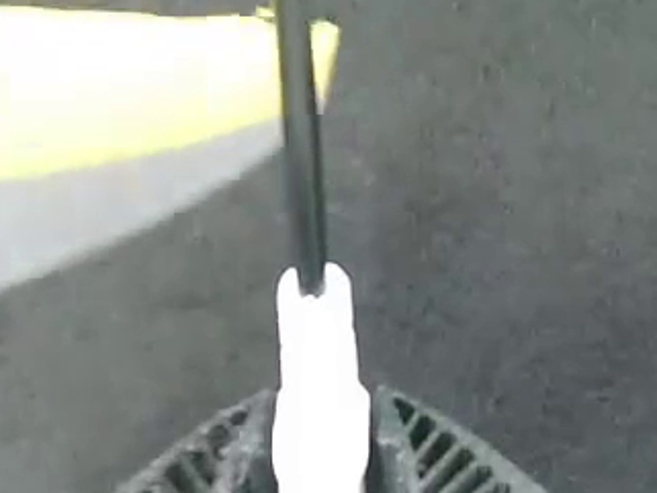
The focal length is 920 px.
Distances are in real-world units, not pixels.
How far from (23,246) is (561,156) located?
0.151 m

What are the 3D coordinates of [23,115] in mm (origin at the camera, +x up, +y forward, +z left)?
(13, 96, 30)

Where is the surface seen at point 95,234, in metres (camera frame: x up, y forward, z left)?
(0.001, 0.107, 0.026)

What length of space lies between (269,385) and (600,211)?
89mm

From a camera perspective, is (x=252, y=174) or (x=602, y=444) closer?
(x=602, y=444)

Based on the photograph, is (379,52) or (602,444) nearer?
(602,444)

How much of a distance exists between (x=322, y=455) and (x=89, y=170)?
4.5 cm

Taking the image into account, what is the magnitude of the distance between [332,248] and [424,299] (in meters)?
0.025

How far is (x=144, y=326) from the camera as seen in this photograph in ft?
0.720

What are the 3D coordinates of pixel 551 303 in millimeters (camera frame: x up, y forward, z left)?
(-13, 211, -52)

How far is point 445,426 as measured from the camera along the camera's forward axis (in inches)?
4.76

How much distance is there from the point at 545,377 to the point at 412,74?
83mm

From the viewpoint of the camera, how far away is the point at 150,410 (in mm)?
213

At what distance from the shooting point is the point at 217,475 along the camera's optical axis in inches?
4.53

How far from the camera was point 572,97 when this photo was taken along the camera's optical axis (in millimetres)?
228

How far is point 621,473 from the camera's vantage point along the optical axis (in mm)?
196

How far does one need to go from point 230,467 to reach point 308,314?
2.1cm

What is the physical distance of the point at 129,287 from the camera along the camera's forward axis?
0.223 m

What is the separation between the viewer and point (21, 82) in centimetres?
9.6

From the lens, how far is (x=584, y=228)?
0.217m
